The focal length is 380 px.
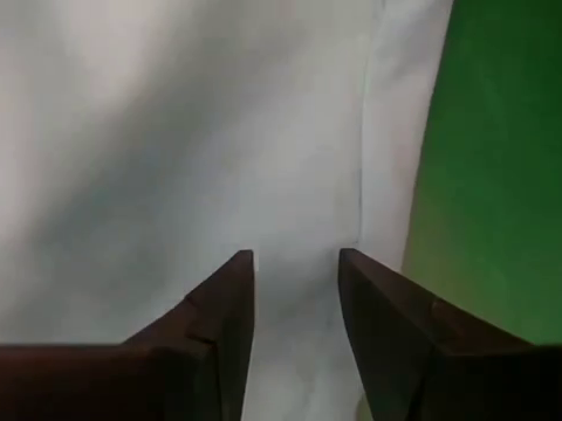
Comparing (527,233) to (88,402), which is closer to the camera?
(88,402)

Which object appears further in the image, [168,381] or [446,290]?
[446,290]

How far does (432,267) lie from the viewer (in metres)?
0.141

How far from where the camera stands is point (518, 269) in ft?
0.476

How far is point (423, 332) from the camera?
6.4 cm

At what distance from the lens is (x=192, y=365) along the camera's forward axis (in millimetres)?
44

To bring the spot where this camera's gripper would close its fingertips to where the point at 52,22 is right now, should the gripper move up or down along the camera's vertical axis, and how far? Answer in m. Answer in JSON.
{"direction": "up", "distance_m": 0.077}

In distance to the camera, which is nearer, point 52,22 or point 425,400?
point 425,400

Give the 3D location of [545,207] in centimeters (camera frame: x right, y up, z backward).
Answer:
(9.8, 0.1, -14.5)

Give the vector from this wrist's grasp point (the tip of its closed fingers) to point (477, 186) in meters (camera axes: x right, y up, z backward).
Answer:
(0.068, 0.028, -0.034)

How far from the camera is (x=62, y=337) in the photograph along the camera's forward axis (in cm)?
12.2

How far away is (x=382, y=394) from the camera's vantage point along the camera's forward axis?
0.080 m

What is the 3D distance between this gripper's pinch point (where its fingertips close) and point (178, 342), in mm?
55

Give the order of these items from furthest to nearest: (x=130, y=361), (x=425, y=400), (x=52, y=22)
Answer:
(x=52, y=22) > (x=425, y=400) > (x=130, y=361)

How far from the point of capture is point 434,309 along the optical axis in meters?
0.072

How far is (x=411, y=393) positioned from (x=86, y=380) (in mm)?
57

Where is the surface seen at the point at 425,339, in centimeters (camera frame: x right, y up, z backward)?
(2.4, -2.1, -6.3)

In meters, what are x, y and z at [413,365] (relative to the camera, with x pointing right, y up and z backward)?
(0.023, -0.027, -0.067)

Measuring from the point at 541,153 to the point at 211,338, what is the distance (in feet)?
0.467

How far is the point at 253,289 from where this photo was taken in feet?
0.320

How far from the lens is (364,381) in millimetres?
90

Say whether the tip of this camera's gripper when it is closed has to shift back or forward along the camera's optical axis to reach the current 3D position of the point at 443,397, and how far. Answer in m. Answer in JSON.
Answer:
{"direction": "back", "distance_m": 0.050}

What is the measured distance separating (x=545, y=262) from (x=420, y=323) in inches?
4.27

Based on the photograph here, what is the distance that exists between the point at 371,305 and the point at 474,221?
0.081 metres

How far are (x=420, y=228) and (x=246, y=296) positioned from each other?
83 millimetres

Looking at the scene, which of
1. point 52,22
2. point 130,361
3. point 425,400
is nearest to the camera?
point 130,361

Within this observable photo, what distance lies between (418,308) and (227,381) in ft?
0.124
